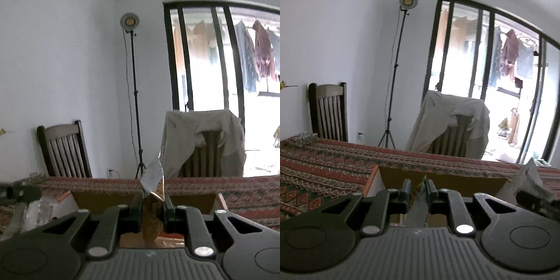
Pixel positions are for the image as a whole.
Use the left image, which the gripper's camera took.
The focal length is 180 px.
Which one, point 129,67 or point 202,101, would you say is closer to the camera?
point 129,67

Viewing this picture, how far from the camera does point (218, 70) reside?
5.977ft

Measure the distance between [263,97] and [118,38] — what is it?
2.96 m

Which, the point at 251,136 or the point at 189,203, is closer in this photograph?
the point at 189,203

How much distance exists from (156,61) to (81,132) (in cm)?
116.5

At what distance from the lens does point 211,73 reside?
1857 millimetres

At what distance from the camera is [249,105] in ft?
9.82

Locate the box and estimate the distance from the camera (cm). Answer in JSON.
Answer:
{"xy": [103, 198], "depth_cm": 37.7}

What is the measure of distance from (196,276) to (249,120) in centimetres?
367.5

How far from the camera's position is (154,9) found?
173.9cm

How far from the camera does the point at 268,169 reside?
7.447ft

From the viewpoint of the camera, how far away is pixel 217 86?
185.3 centimetres

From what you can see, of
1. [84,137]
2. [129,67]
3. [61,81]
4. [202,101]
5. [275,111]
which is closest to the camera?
[61,81]

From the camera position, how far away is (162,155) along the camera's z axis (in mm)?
1187

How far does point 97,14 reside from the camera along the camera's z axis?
4.675 feet

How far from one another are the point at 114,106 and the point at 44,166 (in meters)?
1.12

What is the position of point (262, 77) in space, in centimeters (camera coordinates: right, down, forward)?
(217.8, -119.9, 259.4)

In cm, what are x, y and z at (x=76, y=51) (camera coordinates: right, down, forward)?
(-47.8, -66.9, 118.0)
